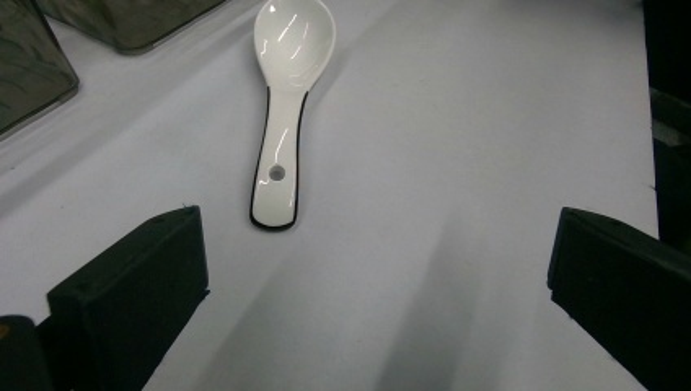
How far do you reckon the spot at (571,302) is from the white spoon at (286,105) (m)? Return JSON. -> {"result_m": 0.125}
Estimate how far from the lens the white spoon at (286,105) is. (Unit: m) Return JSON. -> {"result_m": 0.153}
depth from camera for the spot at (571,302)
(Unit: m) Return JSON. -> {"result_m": 0.074}
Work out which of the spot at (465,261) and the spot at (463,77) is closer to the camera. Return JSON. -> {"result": "spot at (465,261)"}
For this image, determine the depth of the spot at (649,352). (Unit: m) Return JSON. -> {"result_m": 0.060}
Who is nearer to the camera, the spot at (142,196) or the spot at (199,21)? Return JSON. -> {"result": "spot at (142,196)"}
